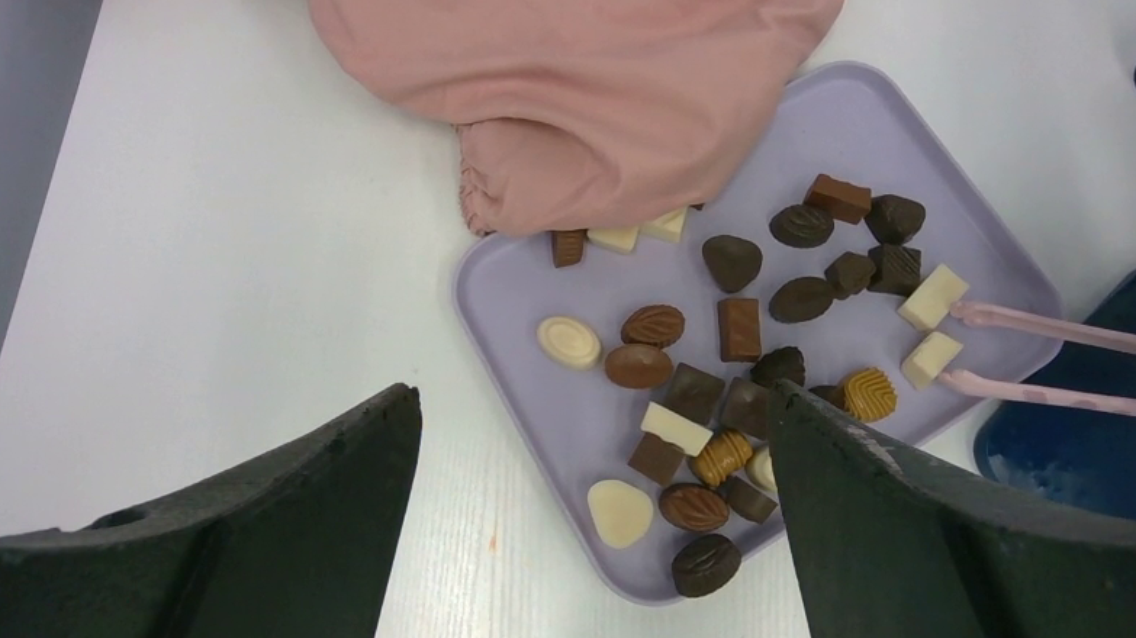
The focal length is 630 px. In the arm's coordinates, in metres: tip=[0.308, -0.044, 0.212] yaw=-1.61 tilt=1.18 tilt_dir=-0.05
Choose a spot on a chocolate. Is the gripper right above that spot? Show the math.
Chocolate: at (729, 254)
Spot straight below the gripper: (592, 457)
Gap right in the picture ≈ 0.077 m
Gap up in the picture ≈ 0.108 m
Picture right, in the arm's axes = (cos(yaw), sin(yaw)) = (cos(-1.61), sin(-1.61)) = (-0.039, -0.999)
Picture up, in the arm's axes = (-sin(yaw), cos(yaw)) = (0.999, -0.039)
Move = gap right × picture right + gap up × picture up = 0.077 × (-0.039, -0.999) + 0.108 × (0.999, -0.039) = (0.105, -0.081) m
New position = tip + move = (0.308, -0.044) + (0.105, -0.081) = (0.413, -0.125) m
Length of the move = √(0.105² + (-0.081)²) = 0.133 m
Lined up (within 0.02 m)? 0.133 ≥ 0.02, so no
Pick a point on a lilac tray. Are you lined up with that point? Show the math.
Lilac tray: at (849, 132)
Spot straight below the gripper: (592, 457)
Gap right in the picture ≈ 0.163 m
Gap up in the picture ≈ 0.200 m
Picture right, in the arm's axes = (cos(yaw), sin(yaw)) = (cos(-1.61), sin(-1.61)) = (-0.039, -0.999)
Picture up, in the arm's axes = (-sin(yaw), cos(yaw)) = (0.999, -0.039)
Move = gap right × picture right + gap up × picture up = 0.163 × (-0.039, -0.999) + 0.200 × (0.999, -0.039) = (0.193, -0.171) m
New position = tip + move = (0.308, -0.044) + (0.193, -0.171) = (0.501, -0.215) m
Length of the move = √(0.193² + (-0.171)²) = 0.258 m
Lined up (within 0.02 m)? 0.258 ≥ 0.02, so no
